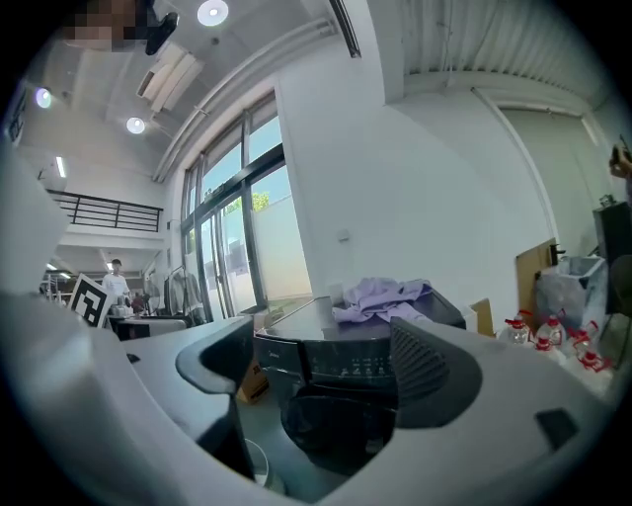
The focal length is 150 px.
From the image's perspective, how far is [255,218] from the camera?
2104 millimetres

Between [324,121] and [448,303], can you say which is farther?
[324,121]

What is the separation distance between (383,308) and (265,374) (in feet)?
1.524

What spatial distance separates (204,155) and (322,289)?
4771mm

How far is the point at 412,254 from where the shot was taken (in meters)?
1.006

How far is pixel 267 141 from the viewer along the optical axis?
2.156 m

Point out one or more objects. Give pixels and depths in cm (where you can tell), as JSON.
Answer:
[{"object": "control panel", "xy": [365, 368], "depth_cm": 27.7}, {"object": "round door", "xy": [340, 420]}]

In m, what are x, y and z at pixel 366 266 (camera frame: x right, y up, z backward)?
(0.375, -0.133, -1.134)

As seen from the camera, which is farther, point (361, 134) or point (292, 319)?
point (361, 134)

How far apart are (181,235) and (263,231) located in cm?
318.9

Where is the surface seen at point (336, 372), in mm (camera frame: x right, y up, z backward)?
(42, -305, -307)

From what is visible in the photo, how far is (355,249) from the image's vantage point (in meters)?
1.171

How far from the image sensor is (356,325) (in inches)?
14.66

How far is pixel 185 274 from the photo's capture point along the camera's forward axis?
7.763 feet

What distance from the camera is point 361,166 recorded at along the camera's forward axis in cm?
116.7

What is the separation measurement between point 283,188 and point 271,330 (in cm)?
187.1

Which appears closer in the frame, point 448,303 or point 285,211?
point 448,303

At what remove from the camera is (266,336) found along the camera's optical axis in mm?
423
